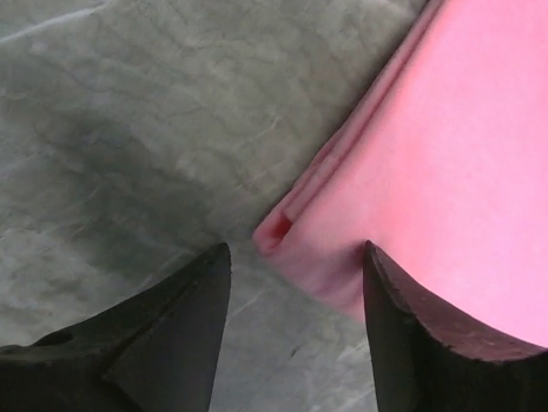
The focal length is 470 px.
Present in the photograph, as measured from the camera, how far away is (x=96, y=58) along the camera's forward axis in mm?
119

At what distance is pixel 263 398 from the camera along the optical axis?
18.4 cm

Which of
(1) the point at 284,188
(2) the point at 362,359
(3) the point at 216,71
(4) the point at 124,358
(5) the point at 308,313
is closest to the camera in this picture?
(4) the point at 124,358

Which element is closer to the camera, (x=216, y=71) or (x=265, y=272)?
(x=216, y=71)

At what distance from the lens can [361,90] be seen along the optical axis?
154 mm

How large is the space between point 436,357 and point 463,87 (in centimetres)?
11.5

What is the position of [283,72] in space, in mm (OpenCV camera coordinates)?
(3, -40, 140)

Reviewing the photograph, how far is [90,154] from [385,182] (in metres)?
0.09

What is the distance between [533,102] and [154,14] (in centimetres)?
13.5

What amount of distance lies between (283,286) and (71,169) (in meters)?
0.08

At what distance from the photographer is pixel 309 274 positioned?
0.524 ft

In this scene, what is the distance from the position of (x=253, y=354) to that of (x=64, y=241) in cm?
8.0

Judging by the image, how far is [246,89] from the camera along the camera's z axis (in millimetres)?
138

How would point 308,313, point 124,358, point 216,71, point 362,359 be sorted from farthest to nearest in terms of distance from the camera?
point 362,359
point 308,313
point 216,71
point 124,358

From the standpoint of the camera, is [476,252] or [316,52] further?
[476,252]

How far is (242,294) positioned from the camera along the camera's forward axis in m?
0.16

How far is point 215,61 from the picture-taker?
0.13 meters

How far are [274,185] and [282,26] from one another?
4.9cm

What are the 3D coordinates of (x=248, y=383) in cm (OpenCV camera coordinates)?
(-1.0, 6.7, 17.8)

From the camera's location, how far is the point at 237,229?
0.15 m

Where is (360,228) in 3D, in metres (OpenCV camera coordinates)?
(0.029, 0.008, 0.155)

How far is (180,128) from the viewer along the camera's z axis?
13.4 centimetres

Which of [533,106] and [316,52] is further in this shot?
[533,106]
